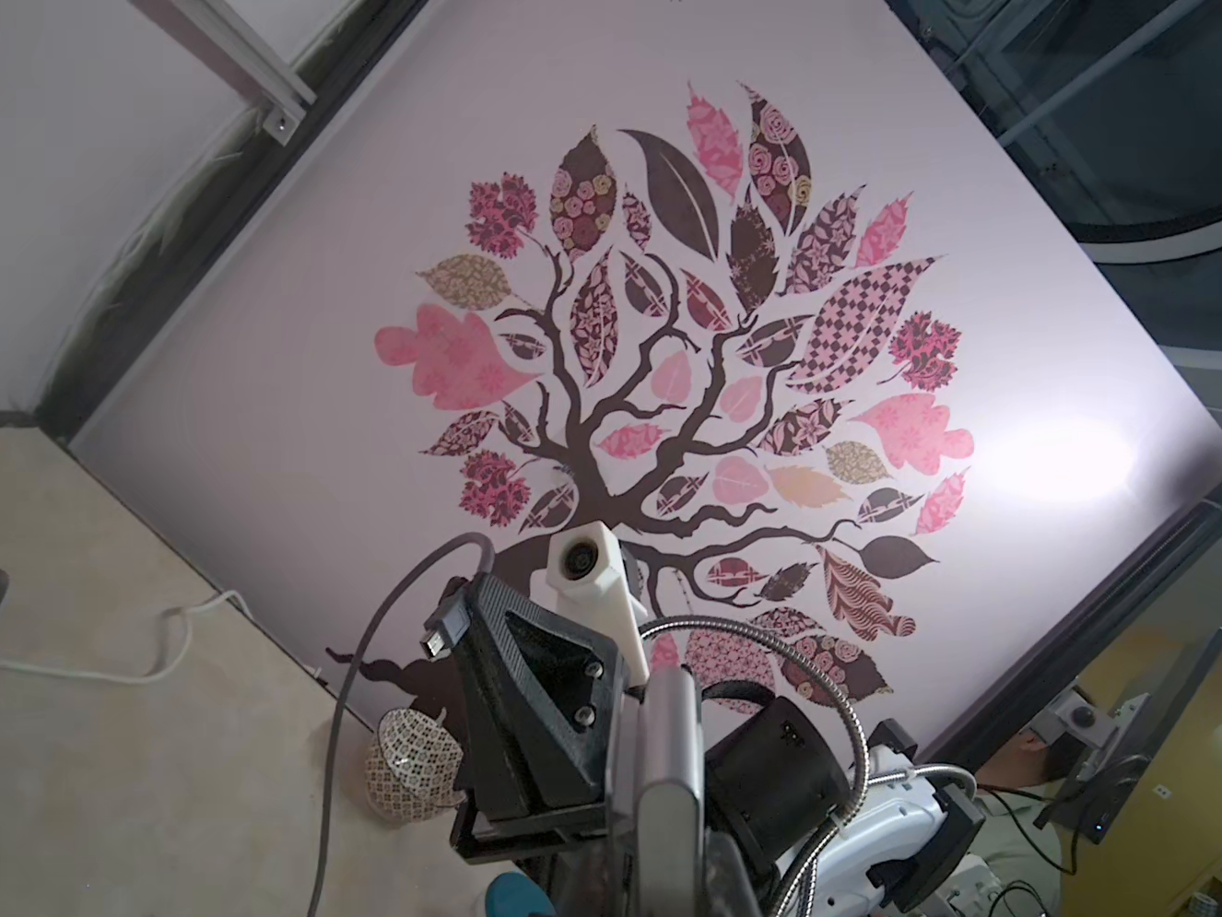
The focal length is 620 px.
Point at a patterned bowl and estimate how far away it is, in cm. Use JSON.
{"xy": [417, 754], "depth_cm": 62.6}
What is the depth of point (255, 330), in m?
0.703
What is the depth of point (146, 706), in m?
0.506
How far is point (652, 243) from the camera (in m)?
0.702
